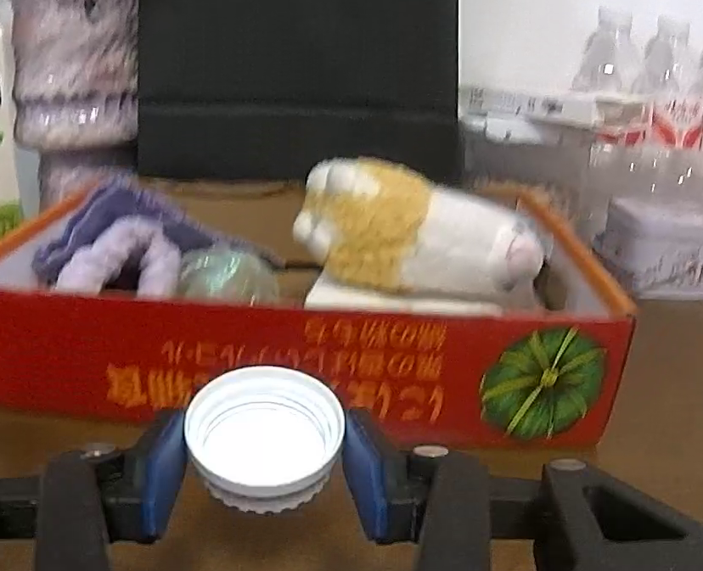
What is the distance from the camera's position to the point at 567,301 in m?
0.342

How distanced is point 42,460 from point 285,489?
0.185 metres

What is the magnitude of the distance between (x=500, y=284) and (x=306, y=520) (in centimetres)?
14.4

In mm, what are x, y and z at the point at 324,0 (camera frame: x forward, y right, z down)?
(437, -15, -212)

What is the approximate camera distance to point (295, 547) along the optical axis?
226 millimetres

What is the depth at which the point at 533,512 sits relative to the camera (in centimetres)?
9.4

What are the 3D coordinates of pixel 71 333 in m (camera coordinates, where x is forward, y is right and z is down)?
(0.268, -0.127, 0.023)

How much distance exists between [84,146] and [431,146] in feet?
0.925

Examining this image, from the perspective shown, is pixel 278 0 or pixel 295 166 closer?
pixel 278 0

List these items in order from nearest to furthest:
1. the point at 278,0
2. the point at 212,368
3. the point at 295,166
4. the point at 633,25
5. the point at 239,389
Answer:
the point at 239,389
the point at 212,368
the point at 278,0
the point at 295,166
the point at 633,25

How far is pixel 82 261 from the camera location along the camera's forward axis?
30.4 cm

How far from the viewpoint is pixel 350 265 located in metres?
0.299

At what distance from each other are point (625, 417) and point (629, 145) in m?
0.296

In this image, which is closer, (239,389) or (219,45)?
(239,389)

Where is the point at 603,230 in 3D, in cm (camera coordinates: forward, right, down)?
(52.9, 22.5, -4.7)

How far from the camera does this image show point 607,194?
0.526m

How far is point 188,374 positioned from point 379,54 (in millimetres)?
288

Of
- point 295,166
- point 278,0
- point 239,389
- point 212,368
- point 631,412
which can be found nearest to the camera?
point 239,389

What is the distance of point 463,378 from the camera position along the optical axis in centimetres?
27.1

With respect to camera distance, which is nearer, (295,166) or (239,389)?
(239,389)

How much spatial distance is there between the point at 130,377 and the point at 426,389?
135mm

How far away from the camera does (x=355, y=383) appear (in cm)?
27.4

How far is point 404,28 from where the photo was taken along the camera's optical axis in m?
0.436
